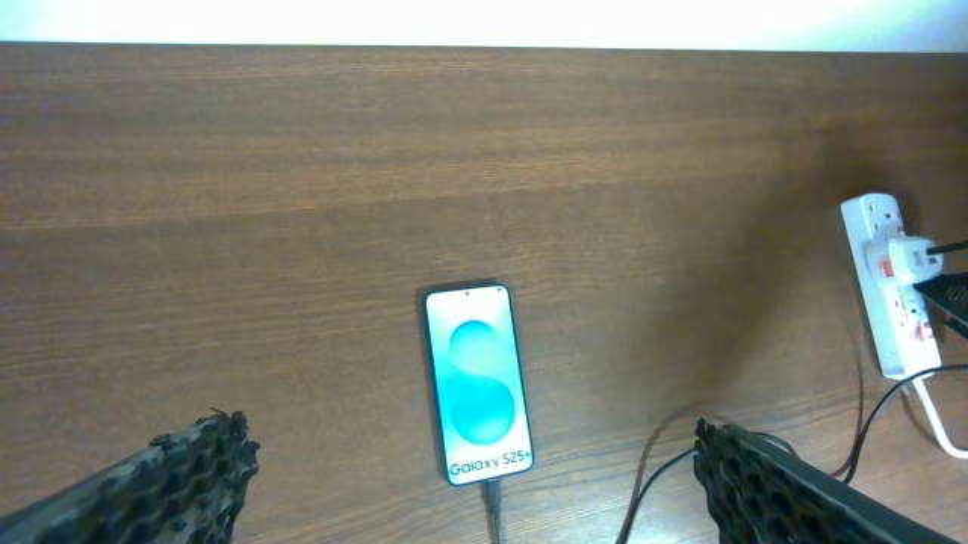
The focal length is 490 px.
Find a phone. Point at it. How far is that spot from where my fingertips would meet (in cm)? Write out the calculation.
Where the fingertips would meet: at (480, 446), depth ≈ 9.5 cm
Phone: at (472, 339), depth ≈ 41.4 cm
Ahead = object depth - fingertip depth = 41.4 - 9.5 = 31.9 cm
Right of the fingertips ≈ -1.0 cm
Down from the fingertips ≈ 2.2 cm
Distance = sqrt(ahead^2 + right^2 + down^2) = sqrt(31.9^2 + (-1.0)^2 + 2.2^2) = 32.0 cm
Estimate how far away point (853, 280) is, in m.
0.556
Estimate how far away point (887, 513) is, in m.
0.062
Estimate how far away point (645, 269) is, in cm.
48.4
